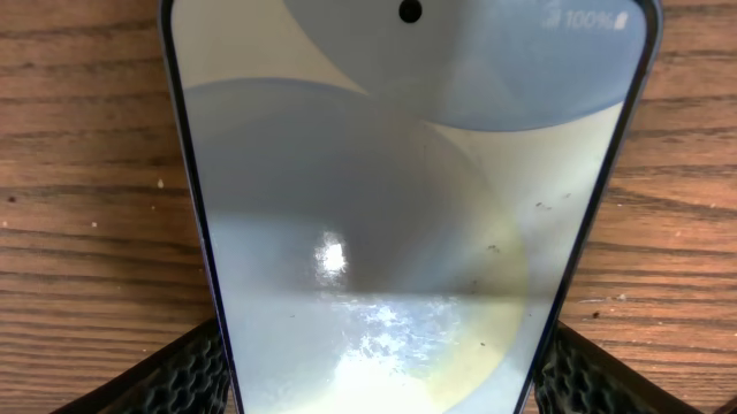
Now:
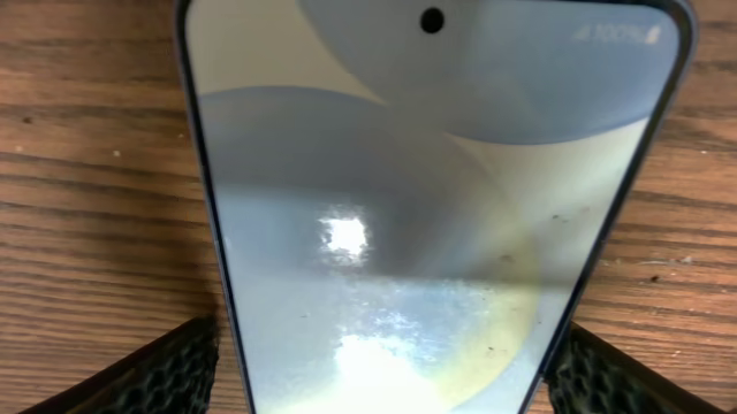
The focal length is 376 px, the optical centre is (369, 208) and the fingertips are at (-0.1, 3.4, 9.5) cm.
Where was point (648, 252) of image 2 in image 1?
[587, 291]
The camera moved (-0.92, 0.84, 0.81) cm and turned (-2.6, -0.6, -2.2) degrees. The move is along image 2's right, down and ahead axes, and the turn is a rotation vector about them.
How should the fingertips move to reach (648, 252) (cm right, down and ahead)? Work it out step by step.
Same point in image 1: (587, 291)
Lens distortion: small
Corrected for the turn = (587, 291) rotated by (2.6, 0.6, 2.2) degrees = (587, 282)
Parallax in x = 587 - 648 = -61 px
Pixels from centre = 587 - 369 = 218 px
Depth = (focal length · move right - pixels from centre · move ahead) / parallax = (376 · (-0.92) - 218 · 0.81) / (-61) = (-345.92 - 176.58) / (-61) = -522.5 / (-61) = 8.6 cm
Right of the camera = (x - centre x) · depth / focal length = (648 - 369) · 8.6 / 376 = 6.4 cm
Down from the camera = (y - centre y) · depth / focal length = (252 - 208) · 8.6 / 376 = 1.0 cm
From the fingertips = (right, down, depth) - fingertips = (6.4, 1.0, 8.6) - (-0.1, 3.4, 9.5) = (6.5, -2.4, -0.9) cm
Between the fingers? no
